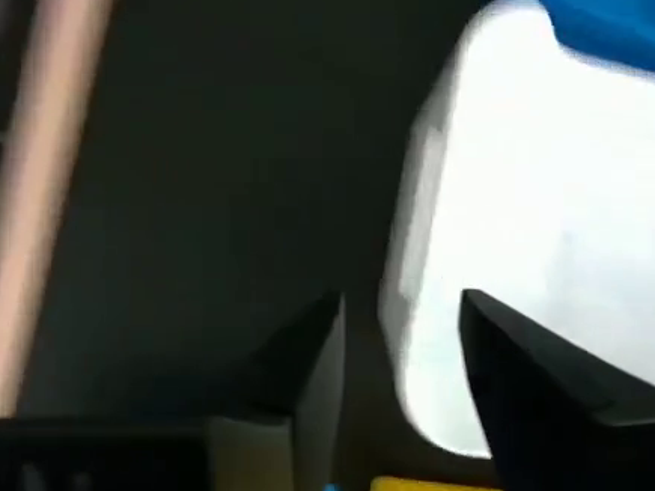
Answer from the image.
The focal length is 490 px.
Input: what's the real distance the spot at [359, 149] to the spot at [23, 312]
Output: 16 cm
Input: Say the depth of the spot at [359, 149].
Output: 23 cm
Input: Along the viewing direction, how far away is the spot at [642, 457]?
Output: 5 cm
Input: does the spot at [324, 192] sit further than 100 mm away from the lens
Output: yes
